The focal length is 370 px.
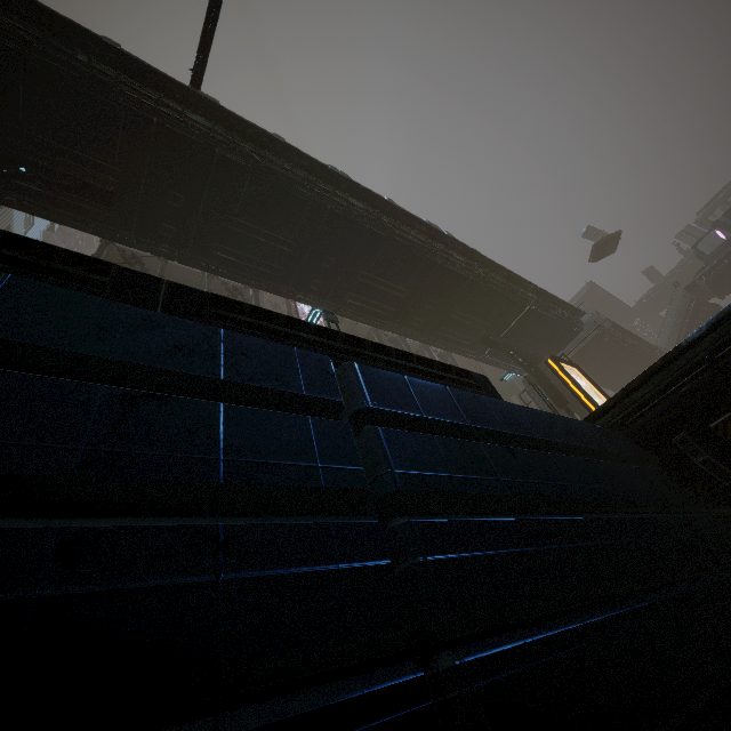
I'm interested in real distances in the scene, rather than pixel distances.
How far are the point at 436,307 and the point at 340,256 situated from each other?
6.19 m

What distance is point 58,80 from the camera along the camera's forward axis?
32.6 feet

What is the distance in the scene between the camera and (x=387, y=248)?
16.1m

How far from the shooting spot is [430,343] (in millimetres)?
22125

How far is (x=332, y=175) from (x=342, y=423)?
13.4 m

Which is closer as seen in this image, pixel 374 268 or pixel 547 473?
pixel 547 473

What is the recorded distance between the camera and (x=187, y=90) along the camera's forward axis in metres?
11.5

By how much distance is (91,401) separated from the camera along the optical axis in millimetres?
2293

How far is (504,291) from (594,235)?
3910 centimetres

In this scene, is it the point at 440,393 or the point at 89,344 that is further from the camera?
the point at 440,393

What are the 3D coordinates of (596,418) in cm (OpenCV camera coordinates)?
(483, 111, 763)

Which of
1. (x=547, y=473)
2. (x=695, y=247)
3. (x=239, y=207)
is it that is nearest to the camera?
(x=547, y=473)

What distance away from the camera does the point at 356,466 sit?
306 centimetres

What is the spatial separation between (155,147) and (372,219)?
7889 mm

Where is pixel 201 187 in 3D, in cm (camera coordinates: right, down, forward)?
(-565, -612, 1260)

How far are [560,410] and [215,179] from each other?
64.9 feet

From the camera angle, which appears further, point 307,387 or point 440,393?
point 440,393

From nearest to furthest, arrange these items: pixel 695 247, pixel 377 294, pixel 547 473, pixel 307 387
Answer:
pixel 307 387
pixel 547 473
pixel 377 294
pixel 695 247

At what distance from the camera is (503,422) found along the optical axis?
16.9 ft

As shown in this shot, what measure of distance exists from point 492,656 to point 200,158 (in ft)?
47.3

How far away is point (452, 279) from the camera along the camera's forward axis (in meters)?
18.3

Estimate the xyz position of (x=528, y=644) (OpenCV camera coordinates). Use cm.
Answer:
(118, 203, 266)

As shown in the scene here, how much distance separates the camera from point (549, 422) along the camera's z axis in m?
6.06
